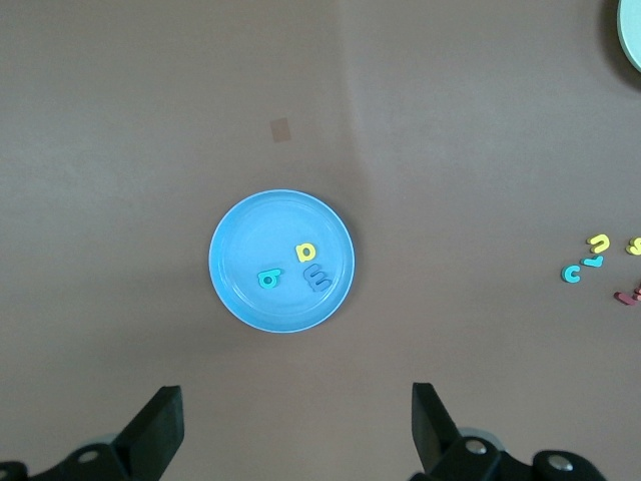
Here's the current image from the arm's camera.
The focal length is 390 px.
Measured from the camera, the blue plate at (281, 251) is 21.5 inches away.
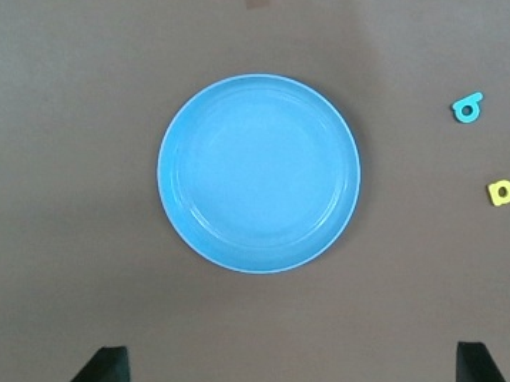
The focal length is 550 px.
Measured from the camera, the blue plate at (258, 157) is 22.0 inches away.
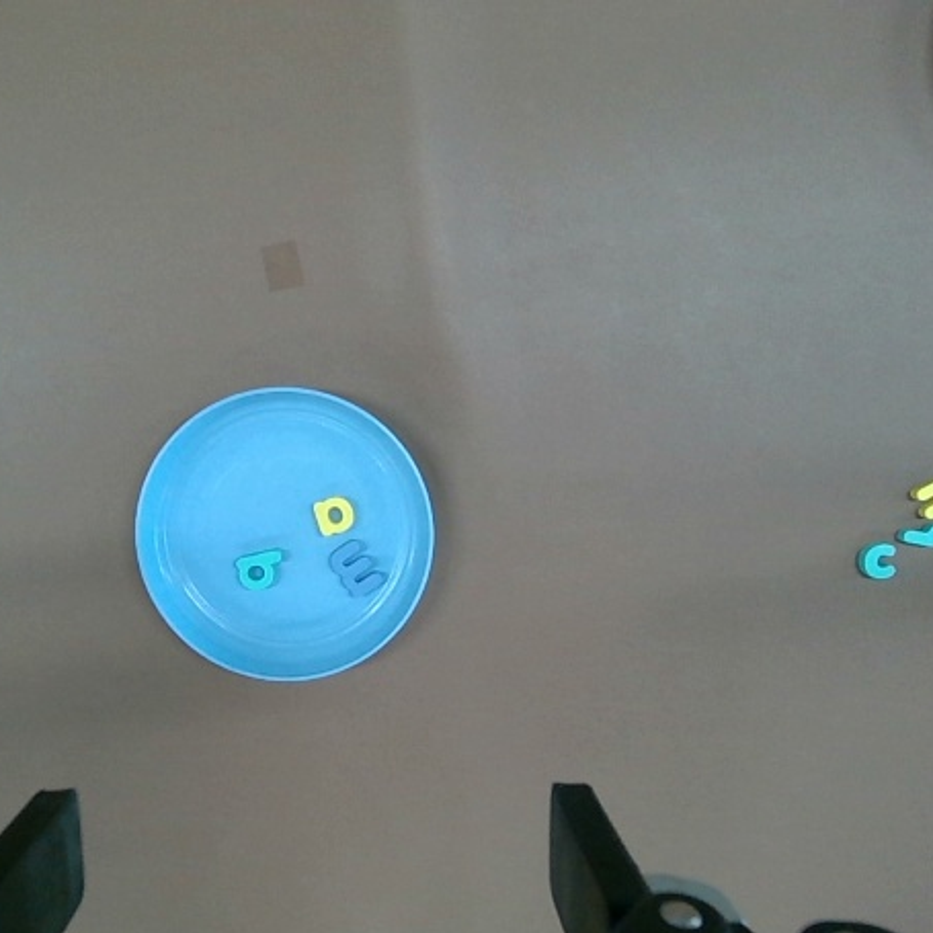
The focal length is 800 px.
Measured from the camera, the blue plate at (284, 517) is 21.5 inches away.
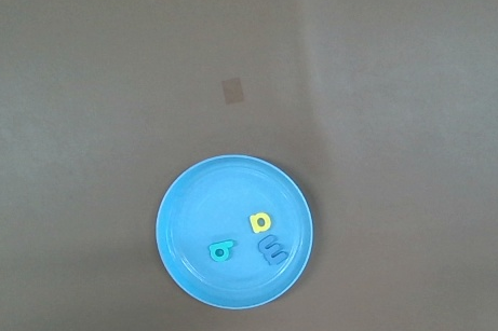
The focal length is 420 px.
Measured from the camera, the blue plate at (234, 219) is 21.5 inches away.
